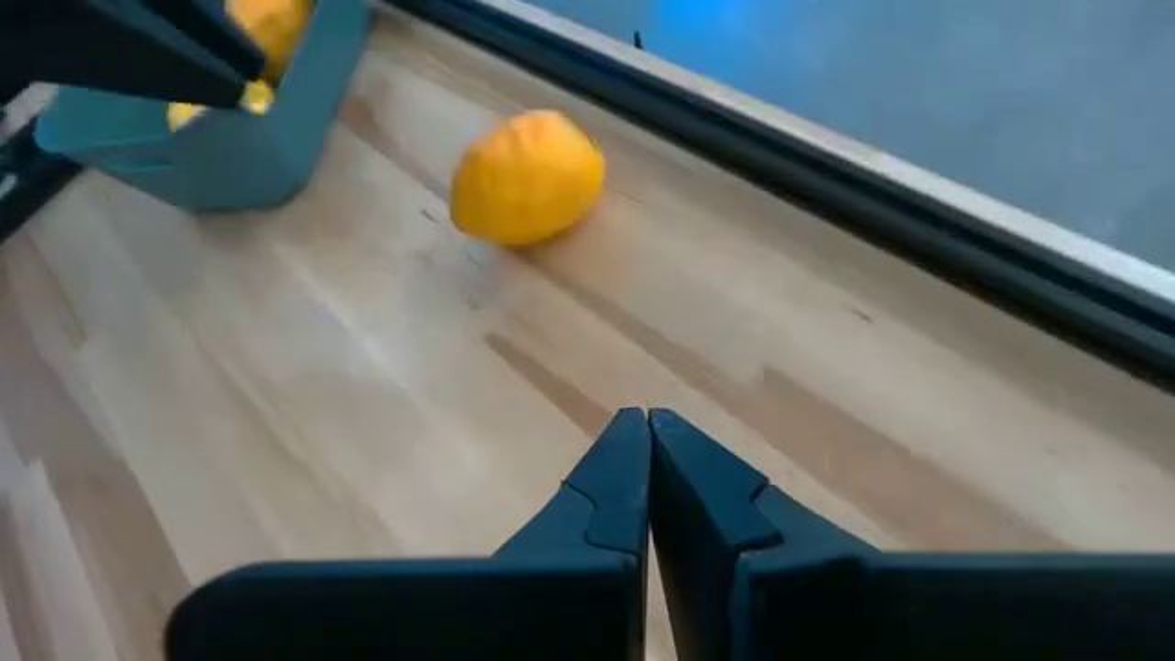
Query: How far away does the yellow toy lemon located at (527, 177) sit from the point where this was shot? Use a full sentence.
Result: The yellow toy lemon located at (527, 177) appears at a camera distance of 10.5 inches.
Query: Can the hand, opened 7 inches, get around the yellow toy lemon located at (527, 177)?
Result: Yes.
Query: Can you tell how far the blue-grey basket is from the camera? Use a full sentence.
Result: From the viewpoint of this photo, the blue-grey basket is 13.2 inches away.
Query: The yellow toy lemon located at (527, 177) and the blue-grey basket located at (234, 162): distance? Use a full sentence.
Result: The estimated distance from the blue-grey basket located at (234, 162) to the yellow toy lemon located at (527, 177) is 7.5 inches.
